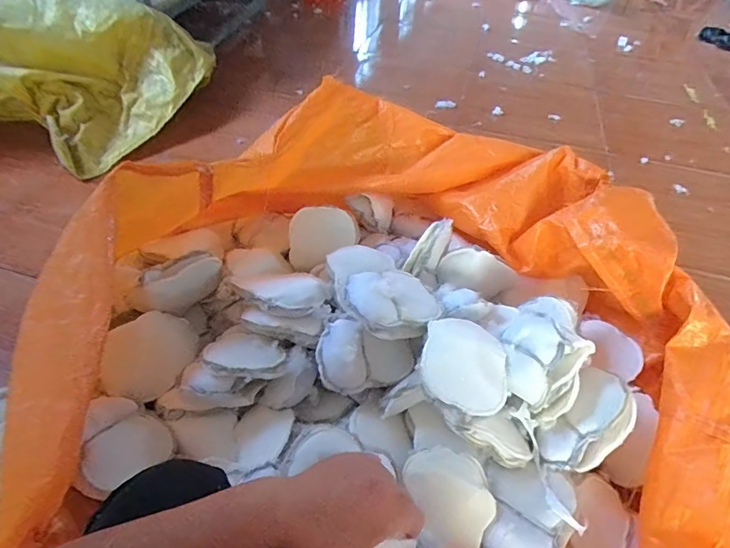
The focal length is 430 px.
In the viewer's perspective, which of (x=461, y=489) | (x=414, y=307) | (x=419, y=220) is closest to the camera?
(x=461, y=489)

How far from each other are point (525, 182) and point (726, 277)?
0.763 m

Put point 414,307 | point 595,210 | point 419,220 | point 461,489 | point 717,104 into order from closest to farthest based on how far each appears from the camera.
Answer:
point 461,489
point 414,307
point 595,210
point 419,220
point 717,104

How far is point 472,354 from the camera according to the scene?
0.705 m

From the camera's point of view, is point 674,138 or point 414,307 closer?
point 414,307

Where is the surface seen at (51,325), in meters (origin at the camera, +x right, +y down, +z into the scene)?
(-0.454, 0.075, 0.625)

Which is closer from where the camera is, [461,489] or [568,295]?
[461,489]

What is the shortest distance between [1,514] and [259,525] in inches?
19.78

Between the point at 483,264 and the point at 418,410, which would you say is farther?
the point at 483,264

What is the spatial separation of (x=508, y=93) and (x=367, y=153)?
1172 mm

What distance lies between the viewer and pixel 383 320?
0.703 m

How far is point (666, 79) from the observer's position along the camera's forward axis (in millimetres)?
2062

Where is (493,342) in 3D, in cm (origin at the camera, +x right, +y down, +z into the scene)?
(22.0, 11.8, 74.2)

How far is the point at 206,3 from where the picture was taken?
2.060 metres

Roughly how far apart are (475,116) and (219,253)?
4.128 feet

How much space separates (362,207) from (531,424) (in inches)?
23.87

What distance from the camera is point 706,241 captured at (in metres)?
1.322

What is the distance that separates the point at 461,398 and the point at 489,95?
1664 mm

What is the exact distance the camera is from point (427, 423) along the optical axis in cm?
73.8

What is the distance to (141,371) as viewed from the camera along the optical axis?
0.854 metres

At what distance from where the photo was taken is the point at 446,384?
0.656 meters

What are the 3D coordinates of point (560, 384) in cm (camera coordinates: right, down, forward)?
(30.8, 17.4, 67.8)

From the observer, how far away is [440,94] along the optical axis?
1902 mm
